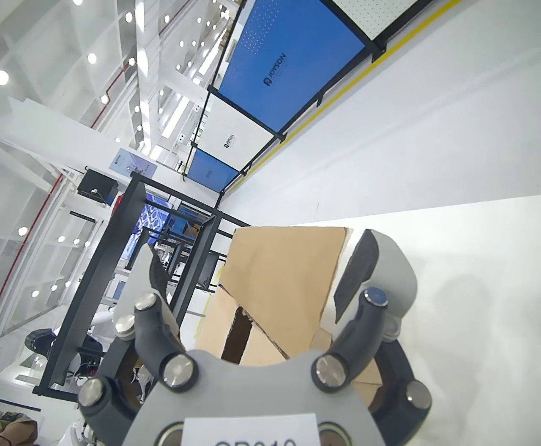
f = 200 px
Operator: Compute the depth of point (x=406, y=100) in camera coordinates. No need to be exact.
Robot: Its depth is about 1.22 meters.
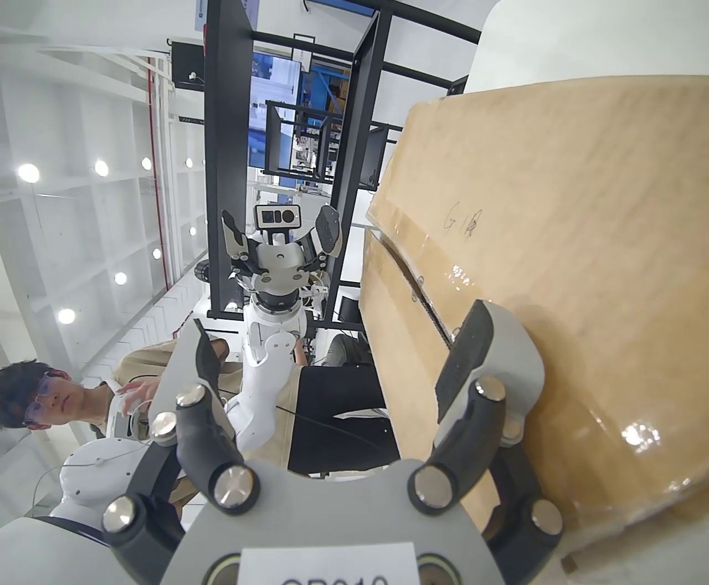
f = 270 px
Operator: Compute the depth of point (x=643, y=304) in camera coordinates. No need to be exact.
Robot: Its depth is about 0.07 meters.
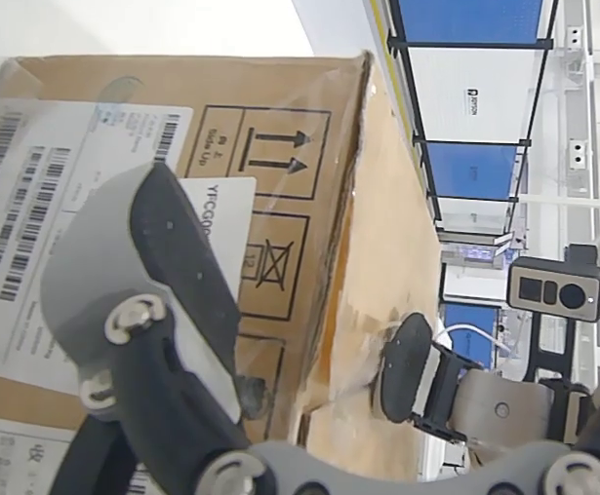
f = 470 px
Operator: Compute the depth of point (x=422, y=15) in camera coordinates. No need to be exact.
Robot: Its depth is about 2.79 meters.
